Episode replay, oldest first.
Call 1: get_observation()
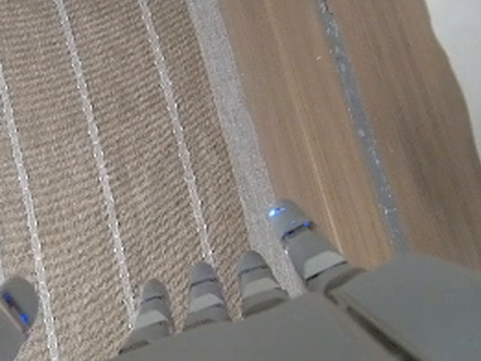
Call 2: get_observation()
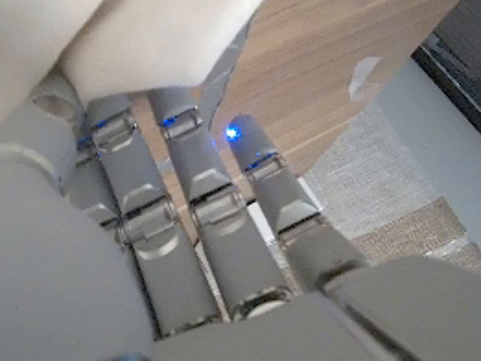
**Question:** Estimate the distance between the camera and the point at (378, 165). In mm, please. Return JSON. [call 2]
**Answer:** {"estimate_mm": 649}

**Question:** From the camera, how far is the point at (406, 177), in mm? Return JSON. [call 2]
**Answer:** {"estimate_mm": 658}

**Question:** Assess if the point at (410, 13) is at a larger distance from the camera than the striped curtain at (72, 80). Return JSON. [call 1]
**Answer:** {"estimate": false}

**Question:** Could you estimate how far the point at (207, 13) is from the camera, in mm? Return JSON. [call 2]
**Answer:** {"estimate_mm": 125}

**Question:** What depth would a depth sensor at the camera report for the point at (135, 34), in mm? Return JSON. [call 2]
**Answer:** {"estimate_mm": 122}

